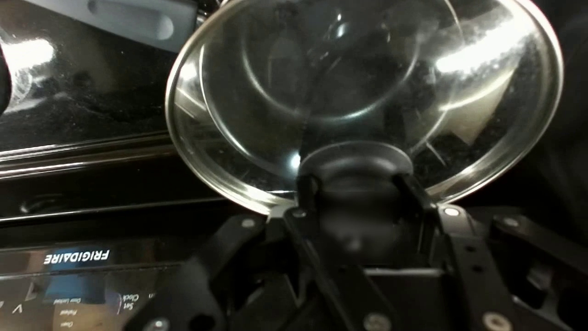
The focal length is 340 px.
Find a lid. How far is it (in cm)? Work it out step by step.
Location: (427, 76)
Endpoints: (166, 106), (555, 106)
Size in pixels = 555 - 166 = 389 px
True size ~ 19.3 cm
Depth = focal length * true size / size in pixels = 340 * 19.3 / 389 = 16.9 cm
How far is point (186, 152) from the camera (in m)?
0.193
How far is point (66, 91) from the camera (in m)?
0.377
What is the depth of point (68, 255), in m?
0.295
